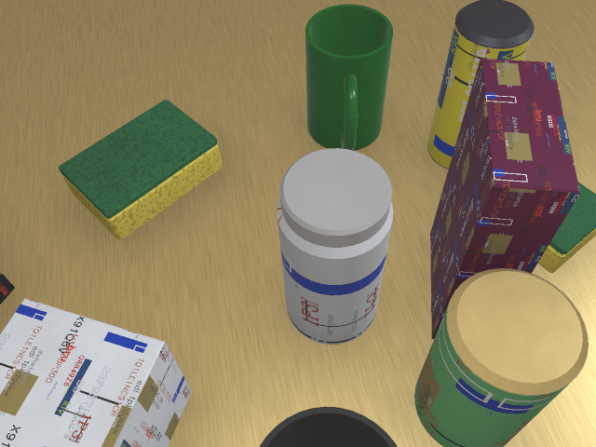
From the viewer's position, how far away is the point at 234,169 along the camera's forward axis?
1.613 feet

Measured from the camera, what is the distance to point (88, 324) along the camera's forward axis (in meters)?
0.318

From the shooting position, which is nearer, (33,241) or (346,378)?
(346,378)

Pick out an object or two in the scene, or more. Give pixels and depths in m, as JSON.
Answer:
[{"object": "mug", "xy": [347, 74], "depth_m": 0.428}, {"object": "jar", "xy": [333, 242], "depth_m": 0.289}]

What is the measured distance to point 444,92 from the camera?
16.95 inches

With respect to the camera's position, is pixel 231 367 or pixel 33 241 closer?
pixel 231 367

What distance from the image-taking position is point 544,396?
25.6 cm

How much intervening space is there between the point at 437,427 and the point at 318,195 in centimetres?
16.0

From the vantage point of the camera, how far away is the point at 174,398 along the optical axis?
0.348m

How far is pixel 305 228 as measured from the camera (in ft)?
0.942

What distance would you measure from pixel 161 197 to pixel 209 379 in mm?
154

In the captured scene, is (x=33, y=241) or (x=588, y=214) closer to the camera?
(x=588, y=214)

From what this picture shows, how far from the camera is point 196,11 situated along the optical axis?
62.7 centimetres

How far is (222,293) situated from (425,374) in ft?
0.536

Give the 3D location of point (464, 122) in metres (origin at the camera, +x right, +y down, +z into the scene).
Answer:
(0.100, -0.061, 0.340)

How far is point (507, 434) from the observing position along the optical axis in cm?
30.9

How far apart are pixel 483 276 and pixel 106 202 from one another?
28.2 centimetres

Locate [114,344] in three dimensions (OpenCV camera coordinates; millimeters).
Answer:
(-101, 66, 311)
